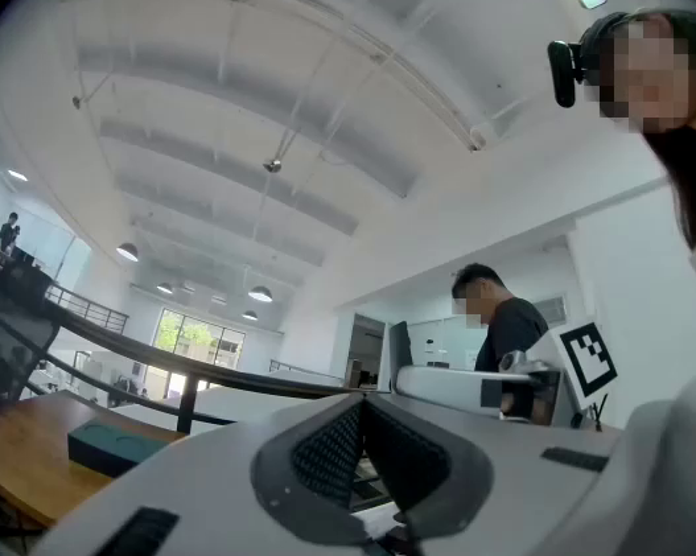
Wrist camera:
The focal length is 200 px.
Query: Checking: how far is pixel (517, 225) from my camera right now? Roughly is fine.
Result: 1.2 m.
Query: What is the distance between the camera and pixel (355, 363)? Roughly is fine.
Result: 2.6 m.
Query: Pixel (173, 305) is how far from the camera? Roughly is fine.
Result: 5.1 m.
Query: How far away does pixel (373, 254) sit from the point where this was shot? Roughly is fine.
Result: 3.0 m.
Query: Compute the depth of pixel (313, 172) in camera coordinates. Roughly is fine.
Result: 3.0 m.
